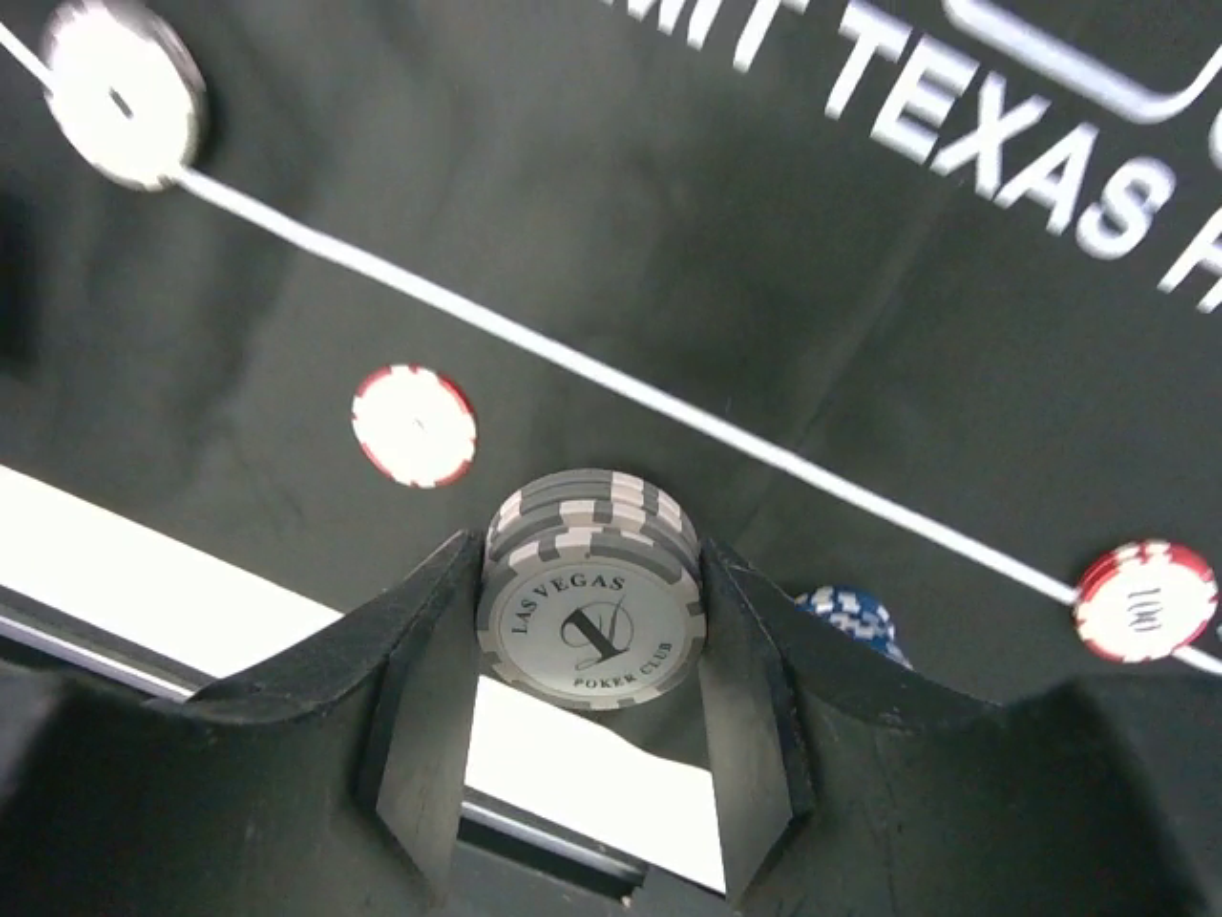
The estimated width of the red-and-white chip seen at (413, 421) is 4.1cm.
